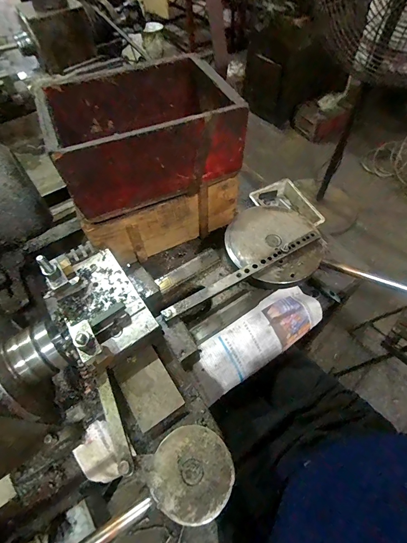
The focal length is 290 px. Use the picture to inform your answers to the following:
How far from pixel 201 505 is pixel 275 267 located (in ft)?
1.23

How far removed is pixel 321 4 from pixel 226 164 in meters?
1.84

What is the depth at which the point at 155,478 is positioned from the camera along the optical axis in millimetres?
357

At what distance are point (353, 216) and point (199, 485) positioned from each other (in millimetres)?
1827

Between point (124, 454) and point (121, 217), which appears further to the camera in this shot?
point (121, 217)

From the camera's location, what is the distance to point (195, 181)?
605mm

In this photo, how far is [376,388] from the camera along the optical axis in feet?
4.15

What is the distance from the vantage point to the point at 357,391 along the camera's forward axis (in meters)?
1.26

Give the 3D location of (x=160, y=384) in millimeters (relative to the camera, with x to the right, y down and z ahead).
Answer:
(-62, 164, 423)

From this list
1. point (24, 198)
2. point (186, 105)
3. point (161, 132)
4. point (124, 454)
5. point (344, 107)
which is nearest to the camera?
point (124, 454)

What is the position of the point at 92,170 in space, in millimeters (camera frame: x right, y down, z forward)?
(-189, -172, 494)

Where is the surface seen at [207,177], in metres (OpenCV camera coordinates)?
(0.008, -0.199, 0.614)

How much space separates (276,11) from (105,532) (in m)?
2.57

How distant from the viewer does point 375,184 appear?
77.09 inches

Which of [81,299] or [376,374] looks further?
[376,374]

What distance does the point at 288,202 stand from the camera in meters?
0.81

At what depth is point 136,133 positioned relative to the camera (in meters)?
0.48

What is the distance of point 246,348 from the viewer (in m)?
0.59

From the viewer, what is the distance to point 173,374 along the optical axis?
1.454 feet

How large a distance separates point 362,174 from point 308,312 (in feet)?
5.79

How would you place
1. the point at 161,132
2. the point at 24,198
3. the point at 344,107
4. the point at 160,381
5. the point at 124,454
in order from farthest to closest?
1. the point at 344,107
2. the point at 24,198
3. the point at 161,132
4. the point at 160,381
5. the point at 124,454

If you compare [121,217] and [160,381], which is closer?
[160,381]

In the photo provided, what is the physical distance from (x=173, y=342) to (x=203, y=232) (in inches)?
14.00
